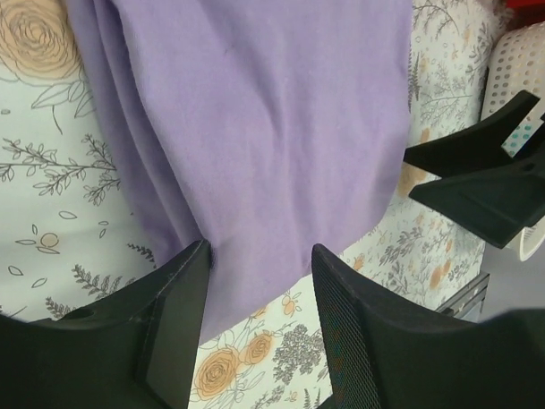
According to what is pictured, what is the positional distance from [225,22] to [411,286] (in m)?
0.43

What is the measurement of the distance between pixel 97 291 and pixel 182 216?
62 mm

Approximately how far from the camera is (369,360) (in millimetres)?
68

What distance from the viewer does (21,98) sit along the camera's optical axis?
0.15 meters

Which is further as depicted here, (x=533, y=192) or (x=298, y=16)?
(x=533, y=192)

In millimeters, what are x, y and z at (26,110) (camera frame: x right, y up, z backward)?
(-107, 41, -148)

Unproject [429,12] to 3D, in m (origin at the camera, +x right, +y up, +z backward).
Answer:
(0.162, 0.199, -0.366)

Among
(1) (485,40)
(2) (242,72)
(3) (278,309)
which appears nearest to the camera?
(2) (242,72)

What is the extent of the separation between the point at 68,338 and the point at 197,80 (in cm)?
15.0

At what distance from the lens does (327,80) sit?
0.763 ft

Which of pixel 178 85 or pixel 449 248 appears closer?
pixel 178 85

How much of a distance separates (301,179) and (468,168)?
20.8cm

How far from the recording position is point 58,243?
0.17 m

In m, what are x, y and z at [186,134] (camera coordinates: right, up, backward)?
(-0.041, 0.033, -0.167)

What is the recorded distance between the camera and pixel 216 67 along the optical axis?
0.18 meters

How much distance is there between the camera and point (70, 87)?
15.7 centimetres

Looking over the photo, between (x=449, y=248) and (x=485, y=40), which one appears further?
(x=449, y=248)

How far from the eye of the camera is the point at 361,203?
0.30 metres

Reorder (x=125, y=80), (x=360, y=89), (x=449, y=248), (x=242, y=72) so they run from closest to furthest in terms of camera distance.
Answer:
1. (x=125, y=80)
2. (x=242, y=72)
3. (x=360, y=89)
4. (x=449, y=248)

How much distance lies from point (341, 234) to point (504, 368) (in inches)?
10.10

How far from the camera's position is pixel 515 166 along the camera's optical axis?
260 millimetres

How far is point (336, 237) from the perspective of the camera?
0.29 metres

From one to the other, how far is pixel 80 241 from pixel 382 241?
0.32m
